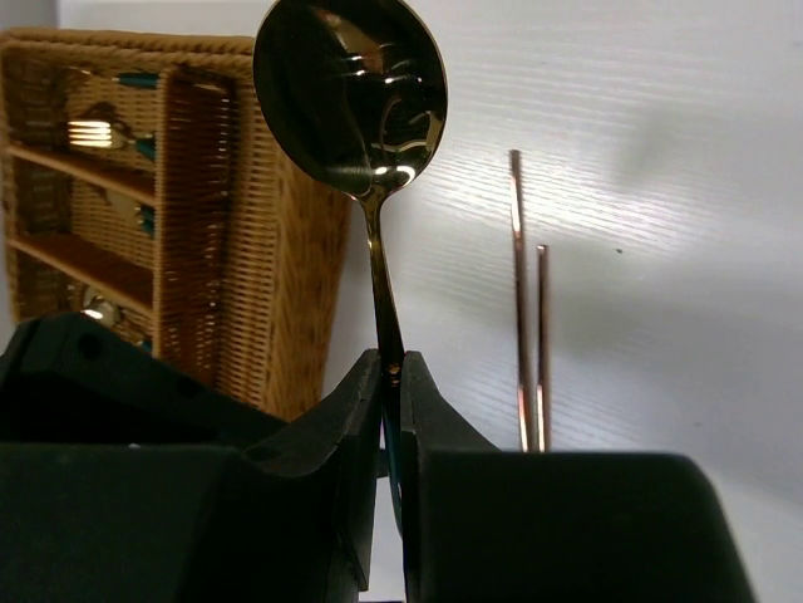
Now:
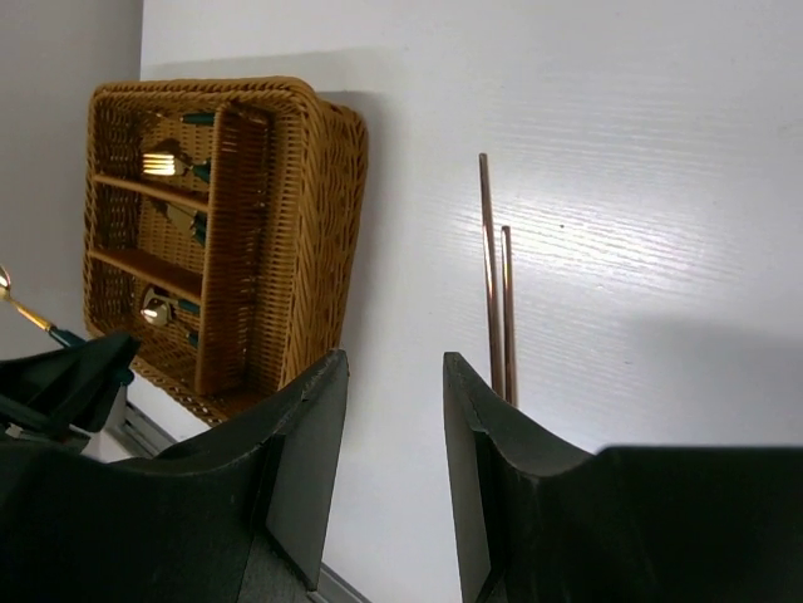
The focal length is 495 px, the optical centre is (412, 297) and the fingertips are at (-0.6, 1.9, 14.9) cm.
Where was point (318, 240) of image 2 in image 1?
[301, 253]
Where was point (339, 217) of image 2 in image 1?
[326, 219]
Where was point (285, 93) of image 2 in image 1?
[251, 60]
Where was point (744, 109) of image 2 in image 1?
out of view
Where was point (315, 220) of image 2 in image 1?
[298, 229]
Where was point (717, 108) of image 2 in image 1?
out of view
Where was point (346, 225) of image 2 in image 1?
[334, 228]
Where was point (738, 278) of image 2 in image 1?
out of view
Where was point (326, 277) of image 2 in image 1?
[312, 292]
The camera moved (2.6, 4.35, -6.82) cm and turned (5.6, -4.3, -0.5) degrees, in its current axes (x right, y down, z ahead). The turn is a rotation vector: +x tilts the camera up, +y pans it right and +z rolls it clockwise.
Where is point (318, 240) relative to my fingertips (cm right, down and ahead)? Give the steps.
Same point in image 1: (301, 253)
Lens distortion: small
With the camera's turn undone = (301, 253) rotated by (-5.6, 4.3, 0.5) degrees = (340, 301)
Shift in y = 301 - 240 = 61 px
Pixels from centre = 301 - 297 = 4 px
Depth = (focal length · move down - pixels from centre · move ahead) / shift = (495 · 4.35 - 4 · (-6.82)) / 61 = (2153.25 - (-27.28)) / 61 = 2180.53 / 61 = 35.7 cm
Right of the camera = (x - centre x) · depth / focal length = (318 - 412) · 35.7 / 495 = -6.8 cm
Down from the camera = (y - centre y) · depth / focal length = (240 - 297) · 35.7 / 495 = -4.1 cm
Offset = (right, down, depth) - fingertips = (-6.8, -4.1, 35.7) - (-0.6, 1.9, 14.9) = (-6.2, -6.0, 20.8) cm
Would the fingertips close on that exact spot? no
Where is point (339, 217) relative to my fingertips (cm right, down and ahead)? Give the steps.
Same point in image 1: (326, 219)
Lens distortion: small
With the camera's turn undone = (326, 219) rotated by (-5.6, 4.3, 0.5) degrees = (365, 268)
Shift in y = 268 - 217 = 51 px
Pixels from centre = 268 - 297 = -29 px
Depth = (focal length · move down - pixels from centre · move ahead) / shift = (495 · 4.35 - (-29) · (-6.82)) / 51 = (2153.25 - 197.78) / 51 = 1955.47 / 51 = 38.3 cm
Right of the camera = (x - centre x) · depth / focal length = (339 - 412) · 38.3 / 495 = -5.6 cm
Down from the camera = (y - centre y) · depth / focal length = (217 - 297) · 38.3 / 495 = -6.2 cm
Offset = (right, down, depth) - fingertips = (-5.6, -6.2, 38.3) - (-0.6, 1.9, 14.9) = (-5.0, -8.1, 23.4) cm
Would the fingertips close on that exact spot? no
